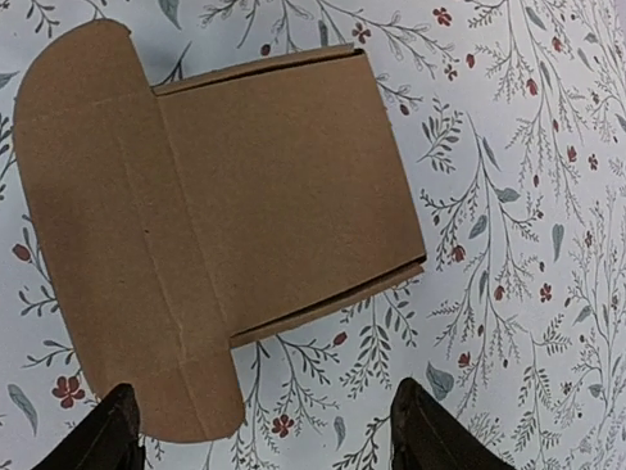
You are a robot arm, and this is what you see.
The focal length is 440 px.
depth from camera for the box at (x=213, y=211)
Give it in millimetres. Return JSON. -> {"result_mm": 172}
By how much, and which way, is the box at (x=213, y=211) off to the side of the gripper (millimetres)? Return JSON. Positive means right. -> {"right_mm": -19}
